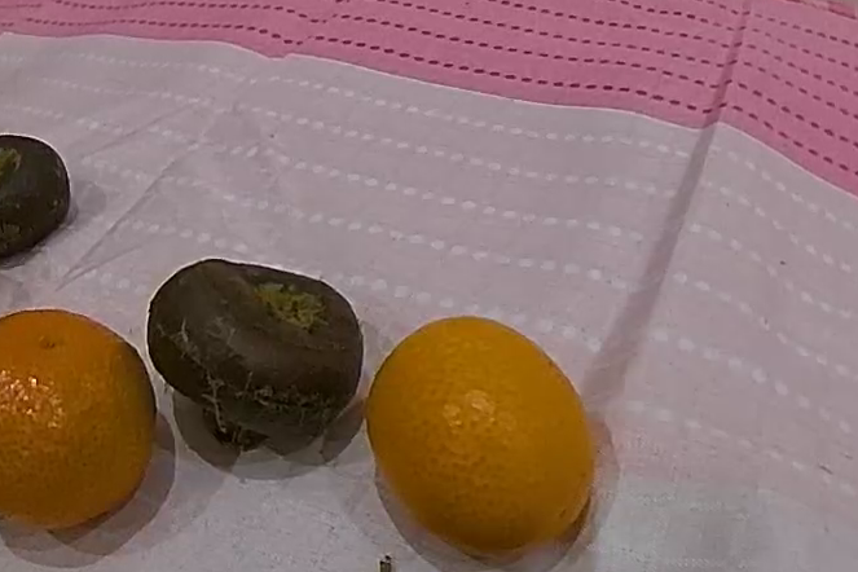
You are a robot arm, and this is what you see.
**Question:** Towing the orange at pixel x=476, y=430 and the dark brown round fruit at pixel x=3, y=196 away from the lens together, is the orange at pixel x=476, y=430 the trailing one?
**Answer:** yes

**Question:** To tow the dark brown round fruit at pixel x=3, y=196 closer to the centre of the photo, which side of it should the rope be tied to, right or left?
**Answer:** right

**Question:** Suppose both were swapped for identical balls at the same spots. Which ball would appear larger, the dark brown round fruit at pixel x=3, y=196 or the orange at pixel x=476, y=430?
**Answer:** the orange

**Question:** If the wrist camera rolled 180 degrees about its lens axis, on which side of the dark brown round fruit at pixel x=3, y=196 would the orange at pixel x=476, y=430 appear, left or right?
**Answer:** left

